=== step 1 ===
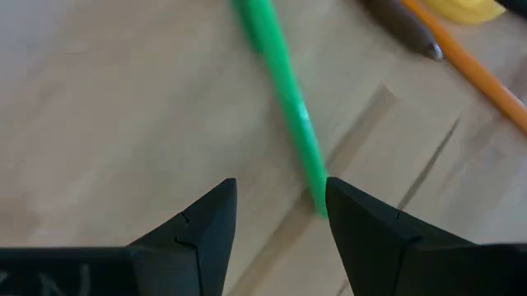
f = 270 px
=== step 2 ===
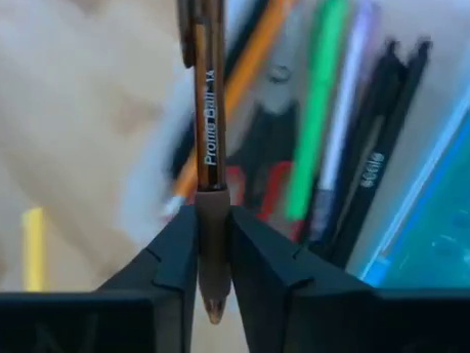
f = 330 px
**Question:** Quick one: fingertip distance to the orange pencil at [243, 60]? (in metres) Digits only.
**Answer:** 0.136

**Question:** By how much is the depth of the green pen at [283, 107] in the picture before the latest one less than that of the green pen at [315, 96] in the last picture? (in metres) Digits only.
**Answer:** 0.059

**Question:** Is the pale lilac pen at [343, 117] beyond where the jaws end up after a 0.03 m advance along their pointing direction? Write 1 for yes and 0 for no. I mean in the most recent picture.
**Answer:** 1

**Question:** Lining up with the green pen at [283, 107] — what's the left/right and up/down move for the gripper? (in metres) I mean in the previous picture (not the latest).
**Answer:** left 0.001, then up 0.029

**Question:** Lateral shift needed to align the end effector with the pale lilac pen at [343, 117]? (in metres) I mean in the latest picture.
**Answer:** right 0.074

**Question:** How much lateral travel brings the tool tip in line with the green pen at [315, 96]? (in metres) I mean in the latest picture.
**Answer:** right 0.061

